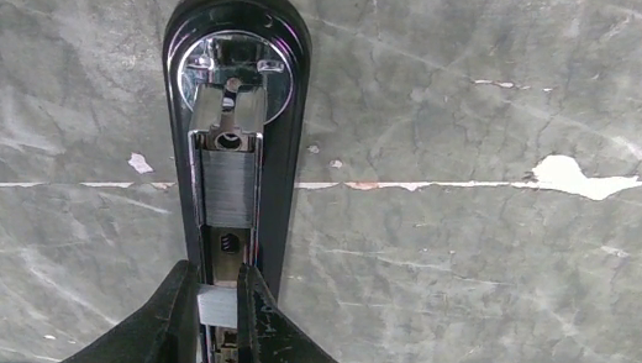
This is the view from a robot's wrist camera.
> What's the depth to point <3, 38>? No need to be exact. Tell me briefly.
Roughly 130 millimeters.
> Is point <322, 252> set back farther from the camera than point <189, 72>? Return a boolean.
True
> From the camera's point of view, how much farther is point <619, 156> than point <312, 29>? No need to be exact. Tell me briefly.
Around 33 millimeters, I think.
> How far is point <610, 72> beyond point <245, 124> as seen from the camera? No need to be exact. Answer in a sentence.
Point <610, 72> is 22 millimeters farther back.
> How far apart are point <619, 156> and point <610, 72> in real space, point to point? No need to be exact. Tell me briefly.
roughly 31 millimeters
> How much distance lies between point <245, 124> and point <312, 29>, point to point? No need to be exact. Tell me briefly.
Looks like 30 millimeters.
